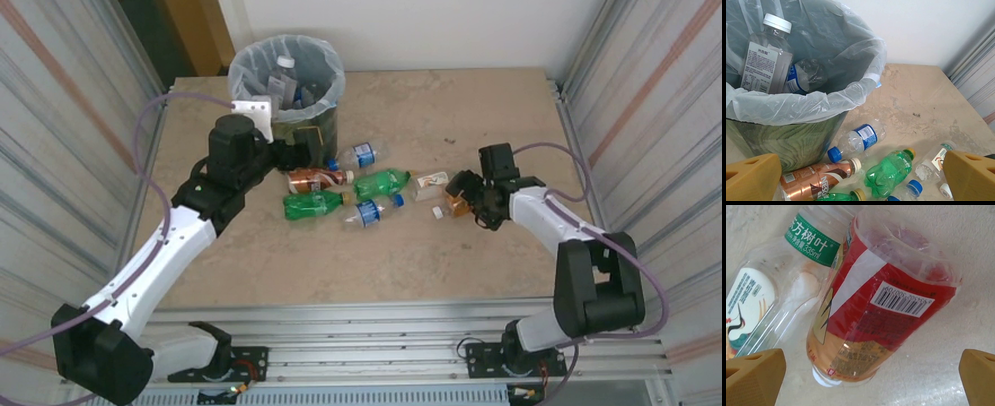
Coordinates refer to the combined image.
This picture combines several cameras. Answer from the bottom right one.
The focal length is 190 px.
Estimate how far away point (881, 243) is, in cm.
7.4
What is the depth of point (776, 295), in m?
0.118
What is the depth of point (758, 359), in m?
0.078
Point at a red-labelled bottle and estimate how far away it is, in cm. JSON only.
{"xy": [876, 324], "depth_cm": 8.5}
